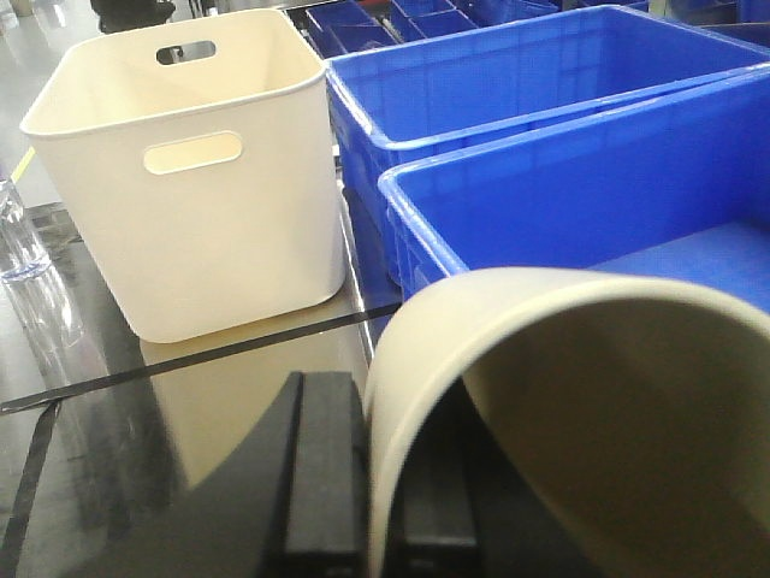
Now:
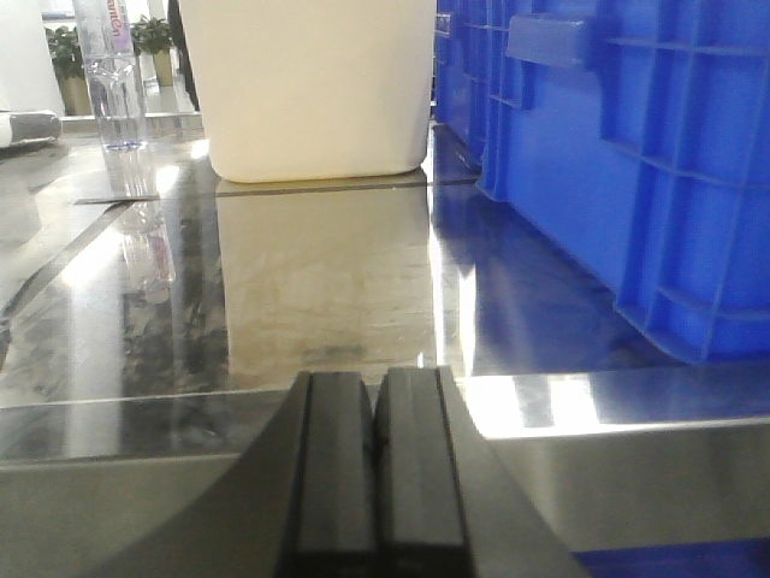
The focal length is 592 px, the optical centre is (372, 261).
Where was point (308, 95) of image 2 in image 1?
[219, 263]
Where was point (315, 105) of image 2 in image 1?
[228, 269]
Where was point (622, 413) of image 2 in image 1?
out of view
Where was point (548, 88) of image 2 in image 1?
hidden
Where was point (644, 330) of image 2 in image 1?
out of view
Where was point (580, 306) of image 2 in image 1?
hidden
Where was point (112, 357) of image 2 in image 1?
out of view
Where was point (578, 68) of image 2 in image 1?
hidden
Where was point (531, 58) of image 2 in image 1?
hidden
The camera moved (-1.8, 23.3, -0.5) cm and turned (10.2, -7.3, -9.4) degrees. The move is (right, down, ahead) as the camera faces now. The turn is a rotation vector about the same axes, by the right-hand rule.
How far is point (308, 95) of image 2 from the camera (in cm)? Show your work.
In image 1: (219, 263)
Lens distortion: small
Without the rotation = (219, 263) rotated by (-10.2, 7.3, 9.4) degrees = (289, 349)
Parallax in y = 349 − 95 = 254 px
Pixels from centre = 349 − 261 = 88 px
Depth = (focal length × move down − pixels from centre × move ahead) ÷ parallax = (592 × 23.3 − 88 × (-0.5)) ÷ 254 = (13793.6 − (-44)) ÷ 254 = 13837.6 ÷ 254 = 54.5 cm
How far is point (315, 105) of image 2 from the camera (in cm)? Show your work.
In image 1: (228, 269)
Lens distortion: small
Without the rotation = (228, 269) rotated by (-10.2, 7.3, 9.4) degrees = (296, 357)
Parallax in y = 357 − 105 = 252 px
Pixels from centre = 357 − 261 = 96 px
Depth = (focal length × move down − pixels from centre × move ahead) ÷ parallax = (592 × 23.3 − 96 × (-0.5)) ÷ 252 = (13793.6 − (-48)) ÷ 252 = 13841.6 ÷ 252 = 54.9 cm
